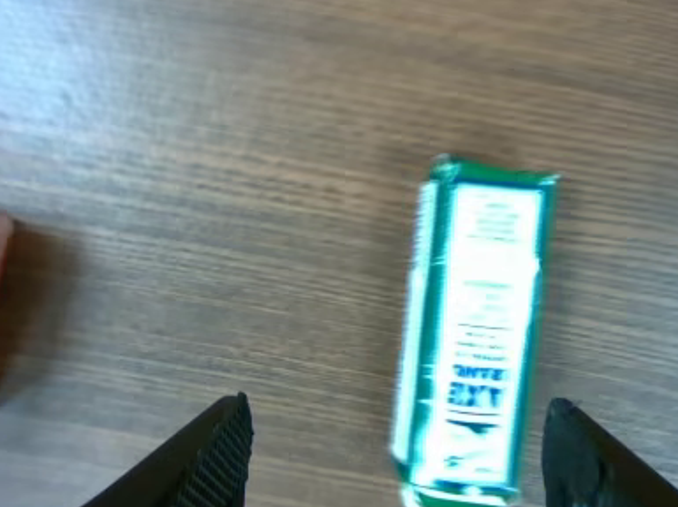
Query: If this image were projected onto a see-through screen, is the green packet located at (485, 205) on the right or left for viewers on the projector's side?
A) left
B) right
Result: B
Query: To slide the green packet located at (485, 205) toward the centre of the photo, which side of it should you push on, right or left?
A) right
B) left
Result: A
